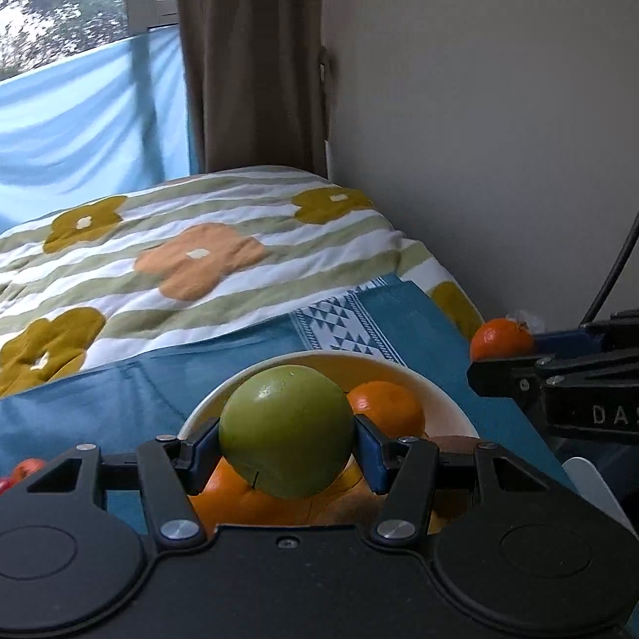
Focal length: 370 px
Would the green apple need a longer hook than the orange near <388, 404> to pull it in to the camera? no
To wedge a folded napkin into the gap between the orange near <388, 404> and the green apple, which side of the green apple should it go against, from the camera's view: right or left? right
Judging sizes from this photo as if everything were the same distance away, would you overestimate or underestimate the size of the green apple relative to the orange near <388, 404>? overestimate
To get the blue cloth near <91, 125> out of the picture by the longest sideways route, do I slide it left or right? right
